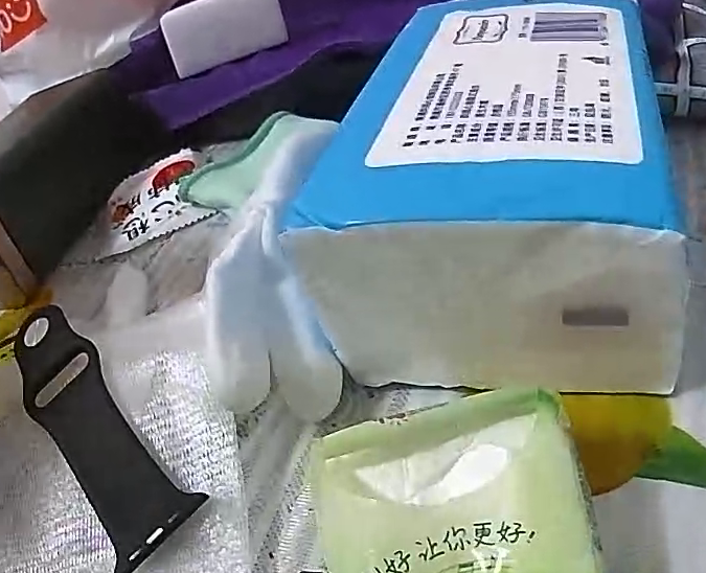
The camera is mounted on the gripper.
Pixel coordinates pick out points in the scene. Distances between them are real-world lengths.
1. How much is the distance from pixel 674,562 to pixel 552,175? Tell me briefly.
Roughly 8.7 cm.
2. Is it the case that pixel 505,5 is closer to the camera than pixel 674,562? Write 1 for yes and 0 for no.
0
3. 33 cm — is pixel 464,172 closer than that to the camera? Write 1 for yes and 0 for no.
1
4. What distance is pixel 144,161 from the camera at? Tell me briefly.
Maybe 35.1 cm.
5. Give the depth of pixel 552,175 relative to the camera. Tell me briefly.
It's 13.2 cm away.
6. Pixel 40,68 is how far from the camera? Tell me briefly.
Around 54.2 cm.
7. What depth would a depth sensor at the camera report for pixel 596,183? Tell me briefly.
About 12.7 cm.
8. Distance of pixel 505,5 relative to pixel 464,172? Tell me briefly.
approx 12.1 cm
